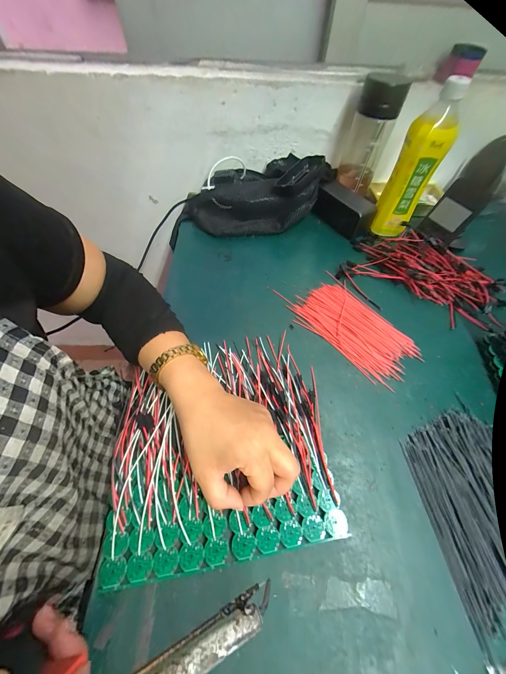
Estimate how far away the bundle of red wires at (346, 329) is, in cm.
36.8
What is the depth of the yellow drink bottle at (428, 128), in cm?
39.7
